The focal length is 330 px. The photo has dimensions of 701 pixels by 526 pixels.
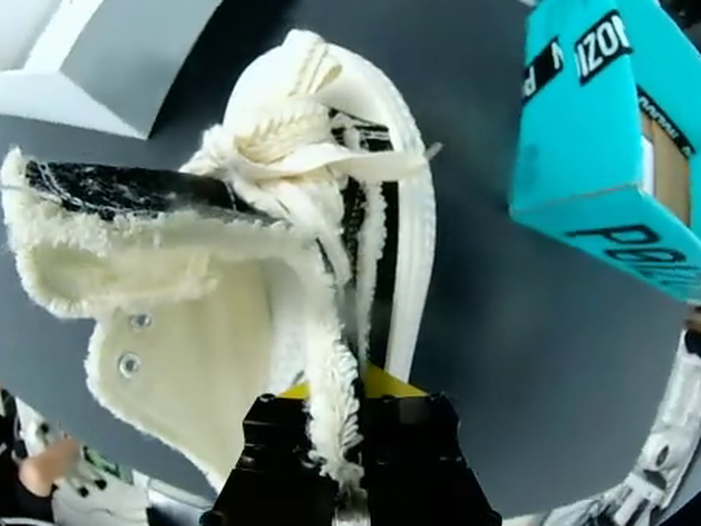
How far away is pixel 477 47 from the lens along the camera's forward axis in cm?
28.0

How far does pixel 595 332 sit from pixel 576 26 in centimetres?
32.6

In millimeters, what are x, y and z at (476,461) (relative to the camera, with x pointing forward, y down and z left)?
(286, 216, -134)

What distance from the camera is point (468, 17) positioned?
0.279 meters

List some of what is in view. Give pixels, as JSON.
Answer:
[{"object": "shoe", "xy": [216, 330]}]

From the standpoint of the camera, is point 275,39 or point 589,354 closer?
point 275,39

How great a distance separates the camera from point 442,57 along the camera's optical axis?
277 millimetres

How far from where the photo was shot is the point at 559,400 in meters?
0.294

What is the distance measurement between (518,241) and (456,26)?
0.244 m

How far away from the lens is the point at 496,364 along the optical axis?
0.934 feet

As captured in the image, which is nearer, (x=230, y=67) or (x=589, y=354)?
(x=230, y=67)

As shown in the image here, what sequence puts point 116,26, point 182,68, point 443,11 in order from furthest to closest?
point 443,11 > point 182,68 > point 116,26

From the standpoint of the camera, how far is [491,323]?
28.4cm

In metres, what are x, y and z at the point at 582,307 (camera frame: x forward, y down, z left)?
(0.295, 0.053, -0.257)

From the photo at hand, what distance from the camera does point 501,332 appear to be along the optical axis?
11.21 inches

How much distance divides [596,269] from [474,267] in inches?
6.63

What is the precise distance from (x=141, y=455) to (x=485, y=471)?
14.79 inches

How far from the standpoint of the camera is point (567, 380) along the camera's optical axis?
0.967 ft
